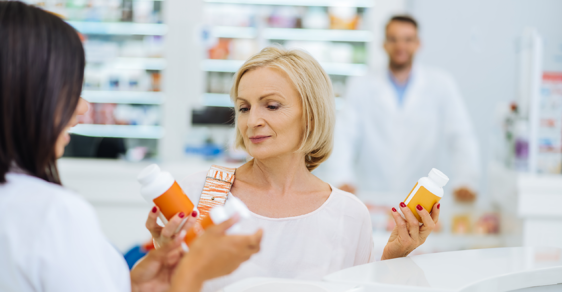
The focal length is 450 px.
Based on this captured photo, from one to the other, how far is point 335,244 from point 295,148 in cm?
32

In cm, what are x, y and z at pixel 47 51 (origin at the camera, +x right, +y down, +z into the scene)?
(-36, -14, 69)

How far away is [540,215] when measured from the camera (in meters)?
2.46

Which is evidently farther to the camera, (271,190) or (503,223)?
(503,223)

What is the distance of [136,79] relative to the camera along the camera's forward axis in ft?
14.6

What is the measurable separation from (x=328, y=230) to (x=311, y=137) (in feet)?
0.94

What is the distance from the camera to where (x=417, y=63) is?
12.2ft

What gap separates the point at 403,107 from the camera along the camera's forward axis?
3232 mm

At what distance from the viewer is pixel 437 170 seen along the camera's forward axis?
1032 millimetres

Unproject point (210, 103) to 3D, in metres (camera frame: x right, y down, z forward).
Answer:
(-0.71, -0.43, 4.54)

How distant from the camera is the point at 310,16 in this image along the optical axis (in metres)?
4.38

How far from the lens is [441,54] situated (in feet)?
14.1

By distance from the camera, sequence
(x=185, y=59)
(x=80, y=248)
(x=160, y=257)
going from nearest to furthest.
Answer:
(x=80, y=248) → (x=160, y=257) → (x=185, y=59)

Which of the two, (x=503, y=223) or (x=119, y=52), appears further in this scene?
(x=119, y=52)

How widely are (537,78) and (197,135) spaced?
8.87ft

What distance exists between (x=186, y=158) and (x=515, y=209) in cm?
259

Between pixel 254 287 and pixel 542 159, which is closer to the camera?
pixel 254 287

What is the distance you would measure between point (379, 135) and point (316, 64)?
198 cm

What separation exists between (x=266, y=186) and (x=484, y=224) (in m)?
1.90

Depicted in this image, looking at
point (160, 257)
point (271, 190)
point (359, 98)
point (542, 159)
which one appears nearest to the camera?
point (160, 257)

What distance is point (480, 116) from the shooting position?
4.32 meters

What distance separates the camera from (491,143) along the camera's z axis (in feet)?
12.4

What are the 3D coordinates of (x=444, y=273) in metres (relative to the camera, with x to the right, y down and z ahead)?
(0.37, 0.29, 1.02)
